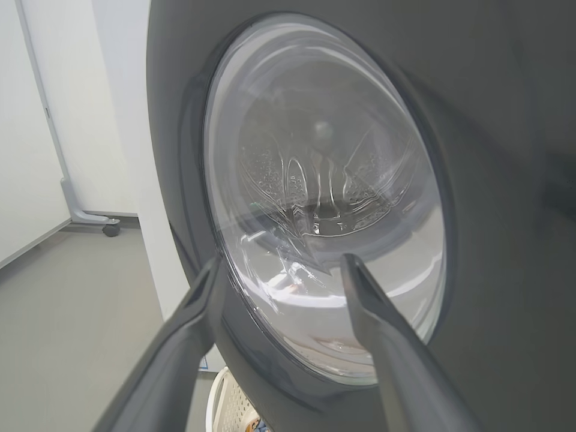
Question: please estimate depth for point (24, 402)
Answer: Approximately 0.547 m

Question: What distance separates point (81, 332) from the camera?
Answer: Approximately 0.730 m

Question: camera to point (20, 332) distance pls
Answer: Approximately 0.713 m

